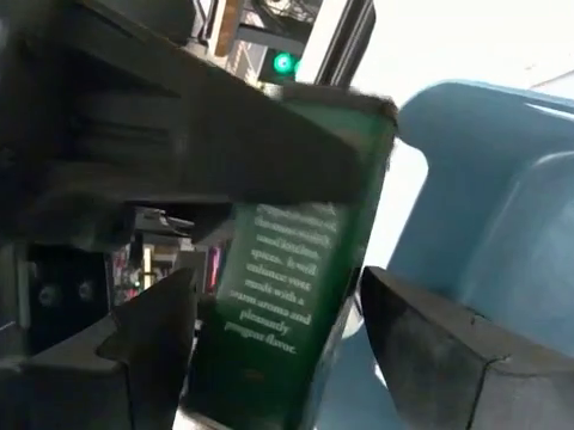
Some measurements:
the tin near (x=282, y=298) offset left or right	left 0.1in
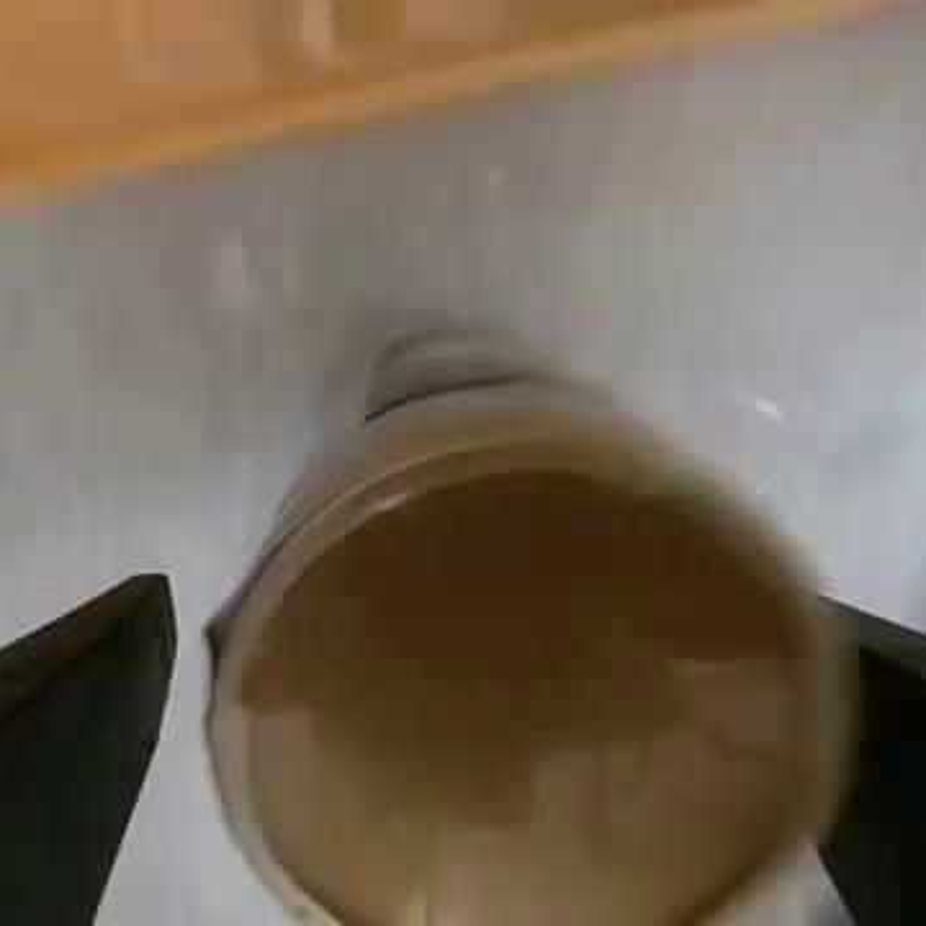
the tan round jar near (x=531, y=654) offset left or right	right 0.2in
